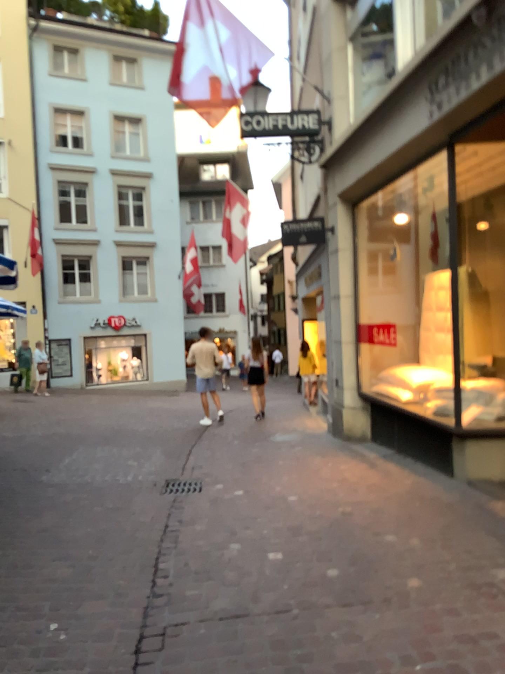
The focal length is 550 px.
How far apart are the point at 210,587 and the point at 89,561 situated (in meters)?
0.87

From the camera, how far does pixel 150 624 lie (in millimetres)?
2654

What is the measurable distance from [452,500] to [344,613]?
69.7 inches

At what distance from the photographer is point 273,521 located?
391 centimetres

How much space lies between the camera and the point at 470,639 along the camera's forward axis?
7.68 feet

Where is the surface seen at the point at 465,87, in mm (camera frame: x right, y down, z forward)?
(1489, -1685, 3844)

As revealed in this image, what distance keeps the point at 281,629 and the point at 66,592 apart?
1.24 metres

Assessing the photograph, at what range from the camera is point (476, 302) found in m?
4.61

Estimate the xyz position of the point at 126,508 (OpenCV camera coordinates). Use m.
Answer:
(-0.98, 1.40, 4.34)

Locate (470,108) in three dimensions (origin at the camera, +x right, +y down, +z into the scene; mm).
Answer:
(1539, -1553, 3879)

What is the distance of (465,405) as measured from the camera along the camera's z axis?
15.1 feet

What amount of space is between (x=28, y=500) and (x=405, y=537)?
296 centimetres

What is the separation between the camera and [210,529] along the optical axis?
12.6 ft

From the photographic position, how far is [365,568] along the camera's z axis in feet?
10.1

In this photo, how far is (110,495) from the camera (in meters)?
4.65

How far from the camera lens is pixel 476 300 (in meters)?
4.61
